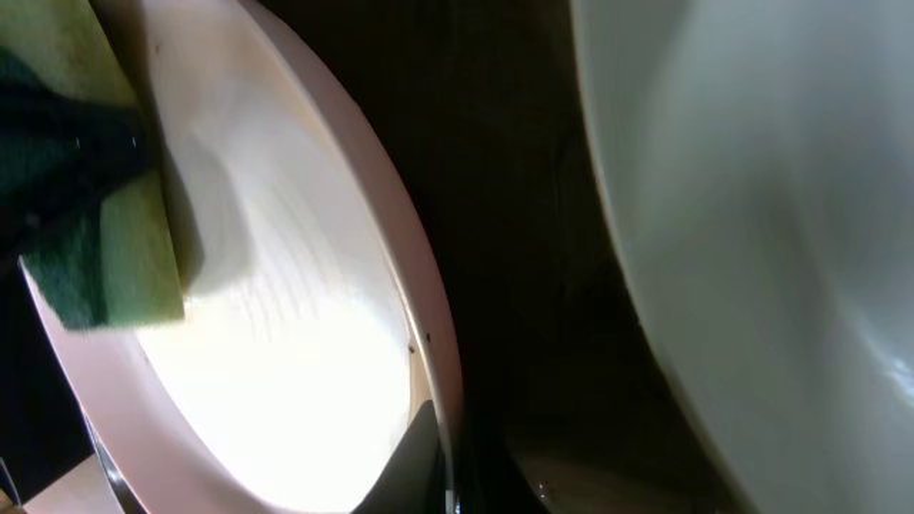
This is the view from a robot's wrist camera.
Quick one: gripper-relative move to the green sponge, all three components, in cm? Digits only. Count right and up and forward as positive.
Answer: [-9.7, +1.4, +4.2]
